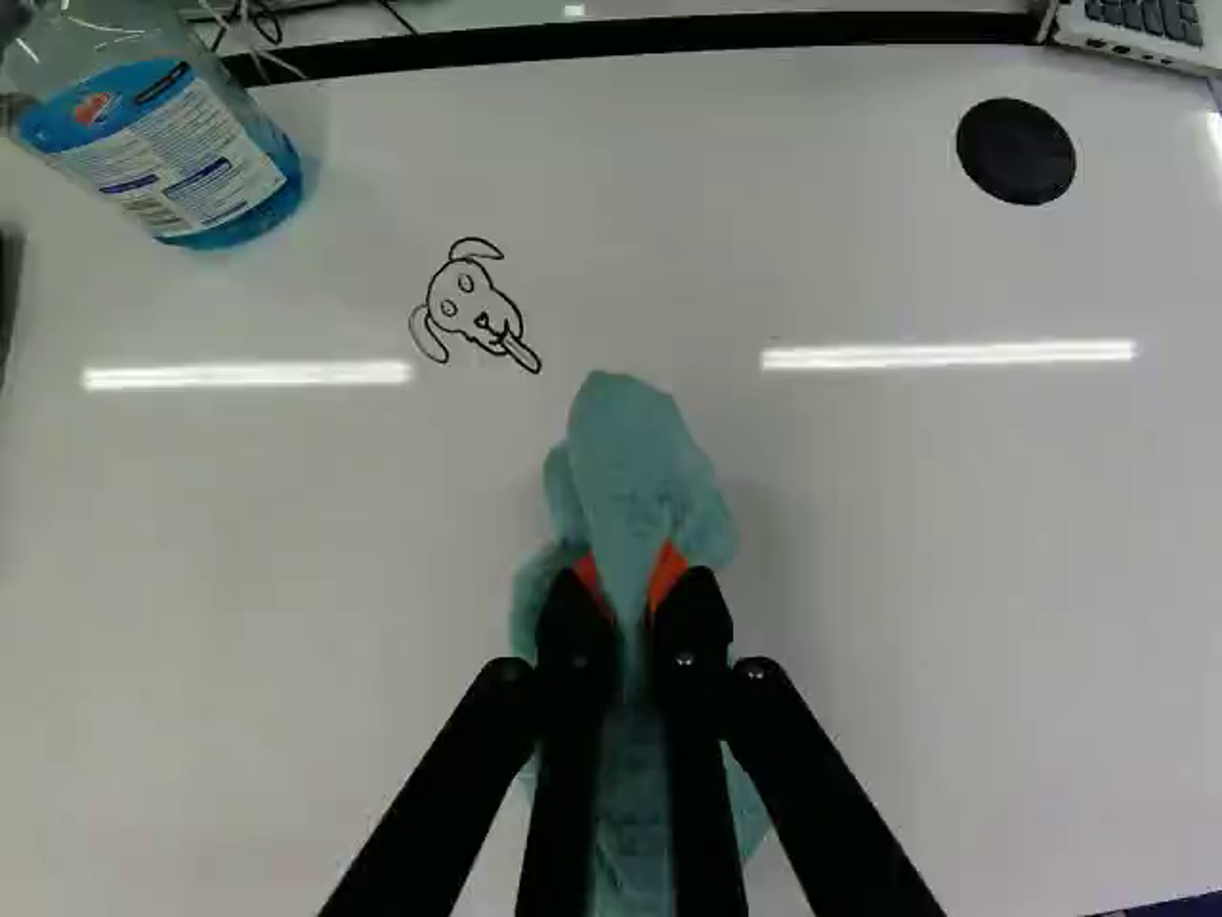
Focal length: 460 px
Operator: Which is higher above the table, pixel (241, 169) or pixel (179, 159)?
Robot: Pixel (179, 159)
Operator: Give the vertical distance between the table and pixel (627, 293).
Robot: 0 millimeters
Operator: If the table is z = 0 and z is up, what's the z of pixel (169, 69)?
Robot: 103 millimeters
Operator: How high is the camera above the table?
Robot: 293 millimeters
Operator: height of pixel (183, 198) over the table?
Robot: 47 millimeters
